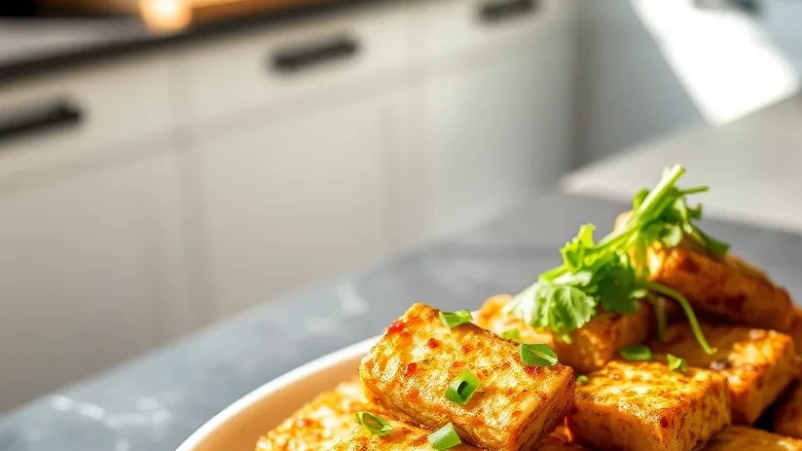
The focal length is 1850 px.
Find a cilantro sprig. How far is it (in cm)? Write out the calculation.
Location: (619, 263)
Edges: (529, 323), (707, 189)
Apparent span = √((707 − 529)² + (323 − 189)²) = 223 px
Real span ≈ 7.9 cm
Depth = focal length × real span / apparent span = 1850 × 7.9 / 223 = 65.5 cm
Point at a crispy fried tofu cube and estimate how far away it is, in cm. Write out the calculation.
Location: (454, 352)
Edges: (370, 350), (563, 416)
Apparent span = √((563 − 370)² + (416 − 350)²) = 204 px
Real span ≈ 6.5 cm
Depth = focal length × real span / apparent span = 1850 × 6.5 / 204 = 58.9 cm
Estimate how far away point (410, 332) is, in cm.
60.6
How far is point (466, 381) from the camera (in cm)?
58.3
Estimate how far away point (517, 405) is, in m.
0.574
